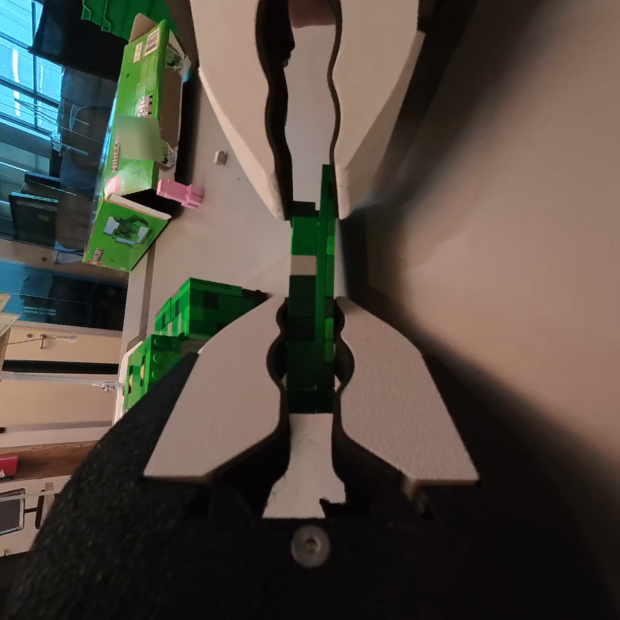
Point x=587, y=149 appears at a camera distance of 8.6 cm.
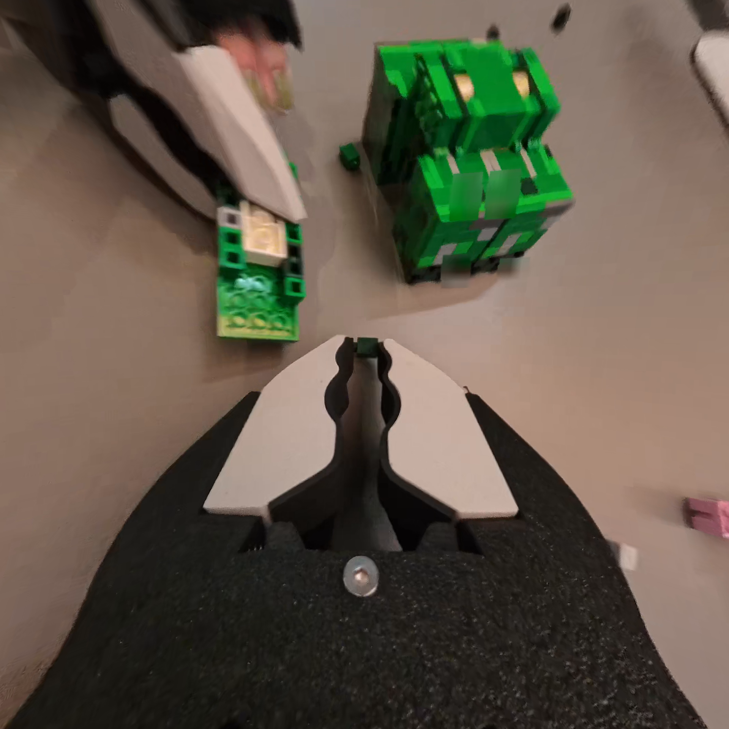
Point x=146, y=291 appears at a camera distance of 14.5 cm.
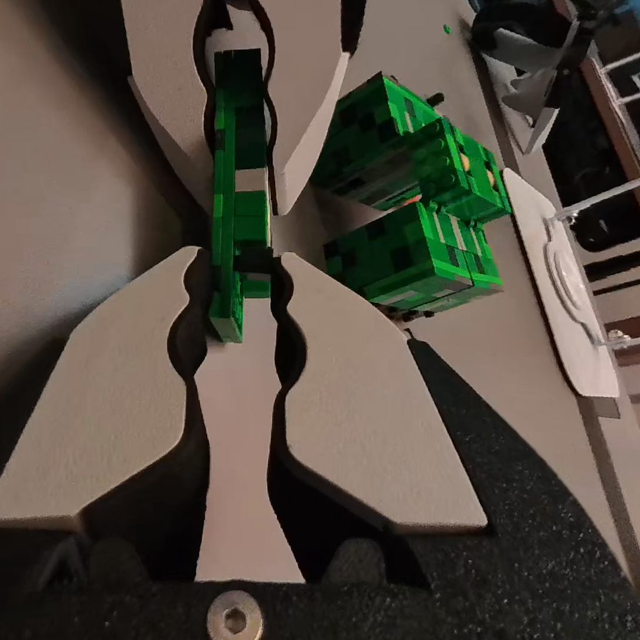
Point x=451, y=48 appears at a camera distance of 50.7 cm.
